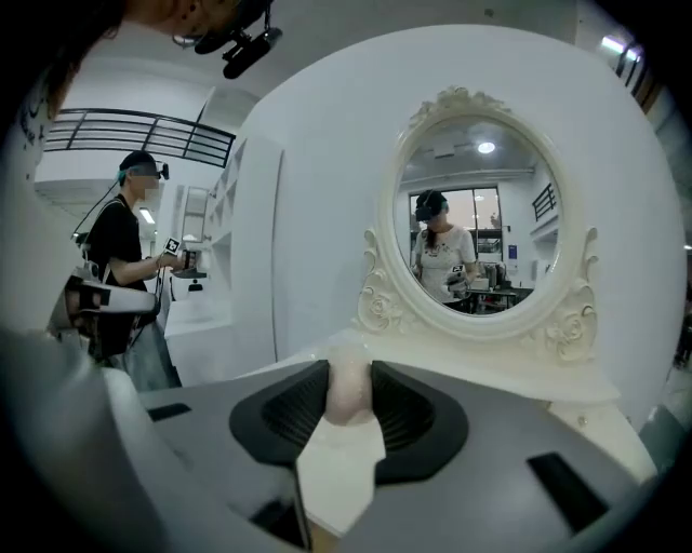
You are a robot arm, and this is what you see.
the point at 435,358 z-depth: 34cm
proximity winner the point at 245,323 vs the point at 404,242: The point at 404,242
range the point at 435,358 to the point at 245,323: 93cm
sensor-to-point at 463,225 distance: 37cm
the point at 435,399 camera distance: 6cm
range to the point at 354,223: 57cm
